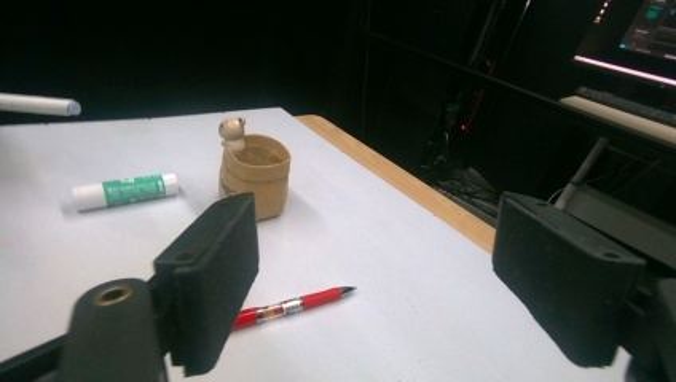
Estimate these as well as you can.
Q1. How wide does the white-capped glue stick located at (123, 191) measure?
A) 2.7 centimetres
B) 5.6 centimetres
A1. A

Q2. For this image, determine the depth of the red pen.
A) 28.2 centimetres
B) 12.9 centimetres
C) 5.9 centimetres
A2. A

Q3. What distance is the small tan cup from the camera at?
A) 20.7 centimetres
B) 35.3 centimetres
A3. B

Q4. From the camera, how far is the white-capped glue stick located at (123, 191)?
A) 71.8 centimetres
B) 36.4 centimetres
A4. B

